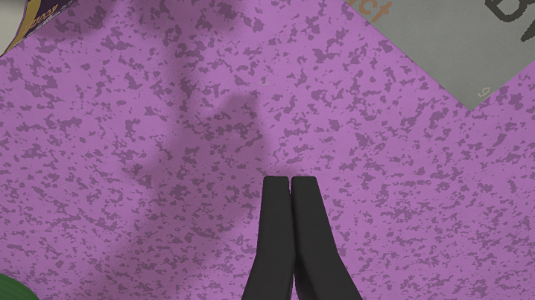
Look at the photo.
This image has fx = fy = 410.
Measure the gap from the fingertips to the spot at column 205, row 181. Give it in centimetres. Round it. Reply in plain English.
About 16 cm from the spot at column 205, row 181.
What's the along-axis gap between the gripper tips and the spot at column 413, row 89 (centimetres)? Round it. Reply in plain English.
11 cm from the fingertips.
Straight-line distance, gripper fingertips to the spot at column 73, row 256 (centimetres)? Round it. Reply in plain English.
About 25 cm straight-line.
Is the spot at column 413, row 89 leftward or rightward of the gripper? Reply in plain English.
Easy: right.
